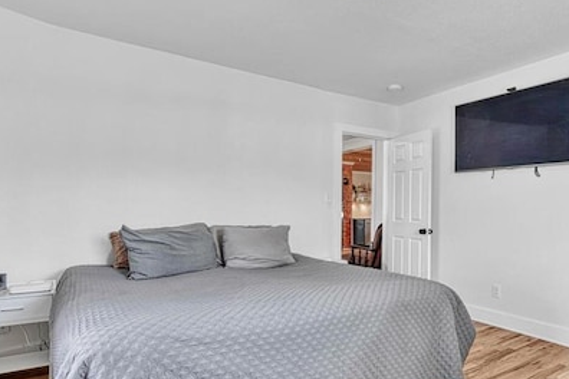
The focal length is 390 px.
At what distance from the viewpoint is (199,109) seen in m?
3.63

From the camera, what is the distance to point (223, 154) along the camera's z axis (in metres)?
3.69

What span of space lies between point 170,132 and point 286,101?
46.9 inches

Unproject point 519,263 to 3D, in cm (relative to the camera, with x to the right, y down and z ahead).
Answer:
(213, 67, 327)

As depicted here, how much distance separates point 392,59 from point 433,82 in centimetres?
80

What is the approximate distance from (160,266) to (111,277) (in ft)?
0.92

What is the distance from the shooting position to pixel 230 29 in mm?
2977

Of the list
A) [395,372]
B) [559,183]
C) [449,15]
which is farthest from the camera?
[559,183]

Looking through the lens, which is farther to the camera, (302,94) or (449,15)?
(302,94)

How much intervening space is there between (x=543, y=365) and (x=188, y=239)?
2.69m

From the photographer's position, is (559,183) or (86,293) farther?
(559,183)

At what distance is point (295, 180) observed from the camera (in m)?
4.02

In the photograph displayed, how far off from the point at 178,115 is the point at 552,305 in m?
3.53

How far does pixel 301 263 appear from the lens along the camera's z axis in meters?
3.08

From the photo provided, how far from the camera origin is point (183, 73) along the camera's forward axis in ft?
11.7

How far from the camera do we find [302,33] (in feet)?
9.68

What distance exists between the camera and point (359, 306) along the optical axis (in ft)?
6.06

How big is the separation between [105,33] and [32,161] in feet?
3.50

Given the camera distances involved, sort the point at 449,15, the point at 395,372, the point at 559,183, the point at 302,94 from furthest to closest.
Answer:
the point at 302,94 > the point at 559,183 > the point at 449,15 > the point at 395,372

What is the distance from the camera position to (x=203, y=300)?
74.5 inches

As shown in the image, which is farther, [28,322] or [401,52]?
[401,52]

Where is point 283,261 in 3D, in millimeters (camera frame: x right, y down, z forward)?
(10, 564, 3027)

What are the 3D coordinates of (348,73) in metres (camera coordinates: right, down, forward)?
(0.62, -1.07, 3.73)
